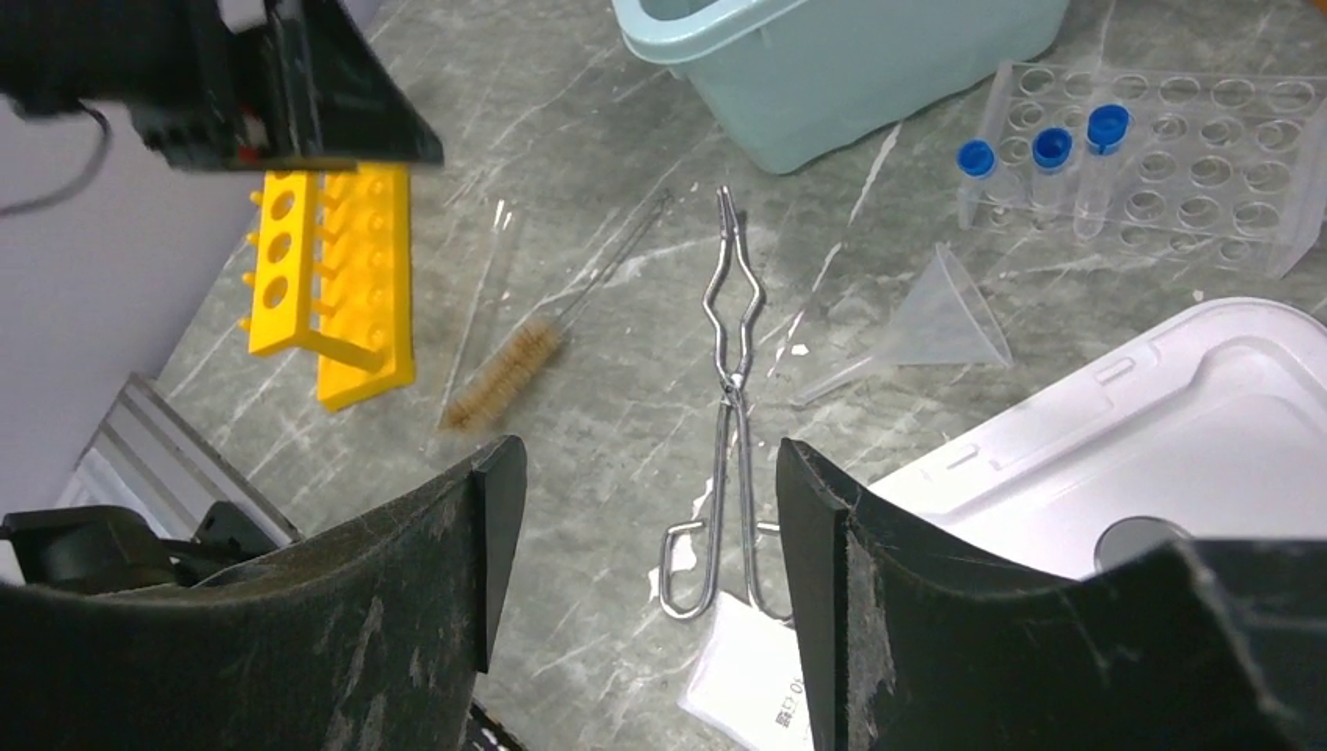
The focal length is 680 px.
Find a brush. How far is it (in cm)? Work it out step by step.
Location: (532, 344)
Edges: (456, 430), (669, 192)
Size in the image = √((669 - 456)² + (430 - 192)²) = 319 px
Actual size ≈ 19.6 cm
Depth = focal length × actual size / size in the image = 680 × 19.6 / 319 = 41.8 cm
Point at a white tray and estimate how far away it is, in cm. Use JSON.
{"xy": [1177, 437], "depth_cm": 27.1}
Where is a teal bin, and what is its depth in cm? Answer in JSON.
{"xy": [808, 71], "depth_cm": 29.9}
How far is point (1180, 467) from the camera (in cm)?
26.7
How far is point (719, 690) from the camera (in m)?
0.325
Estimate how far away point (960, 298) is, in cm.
32.5
